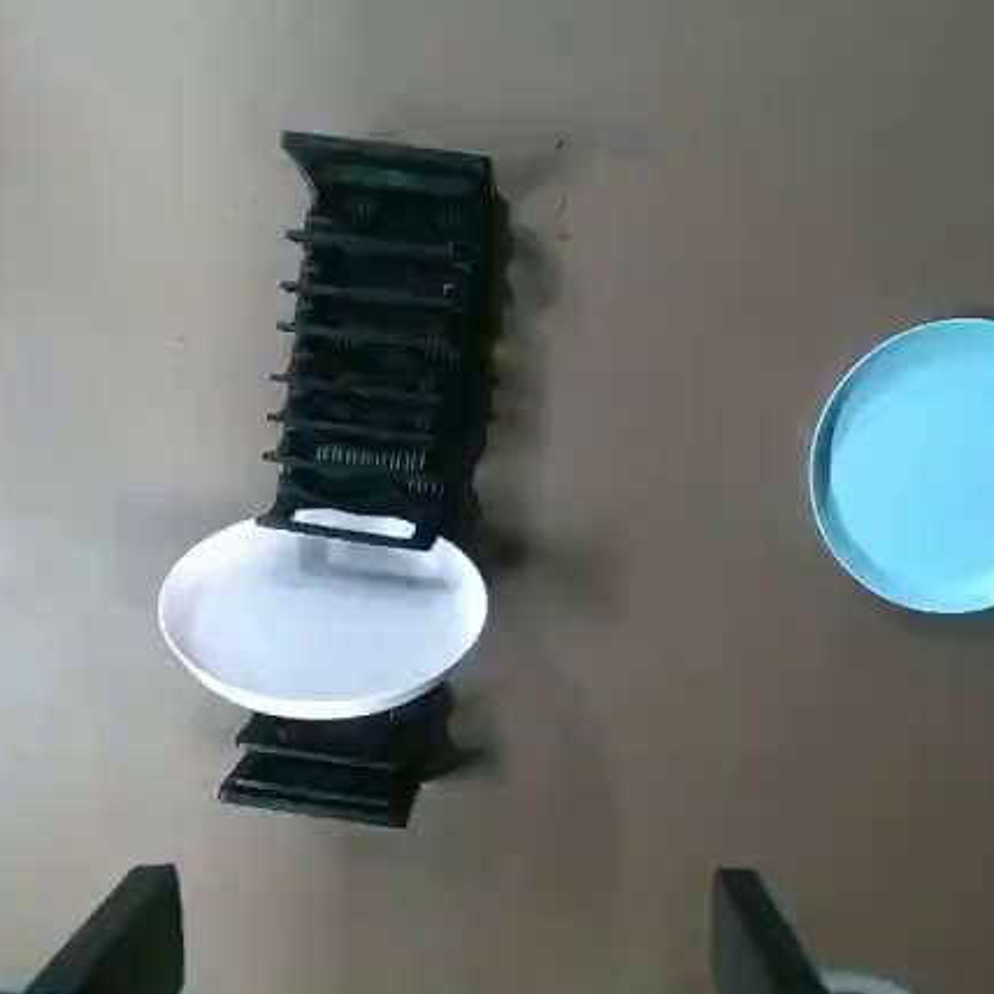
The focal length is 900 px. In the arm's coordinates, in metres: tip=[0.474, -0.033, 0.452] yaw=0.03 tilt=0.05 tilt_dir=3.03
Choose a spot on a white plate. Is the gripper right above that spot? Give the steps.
White plate: pixel (296, 625)
Going straight down, the gripper lands at: (527, 569)
Gap right in the image ≈ -0.133 m
Gap up in the image ≈ -0.022 m
Image right, in the arm's axes = (cos(yaw), sin(yaw)) = (cos(0.03), sin(0.03)) = (1.000, 0.030)
Image up, in the arm's axes = (-sin(yaw), cos(yaw)) = (-0.030, 1.000)
Move = gap right × image right + gap up × image up = -0.133 × (1.000, 0.030) + (-0.022) × (-0.030, 1.000) = (-0.132, -0.026) m
Target = tip + move = (0.474, -0.033) + (-0.132, -0.026) = (0.342, -0.059) m
Length of the move = √((-0.132)² + (-0.026)²) = 0.135 m
Lined up (within 0.02 m)? 0.135 ≥ 0.02, so no
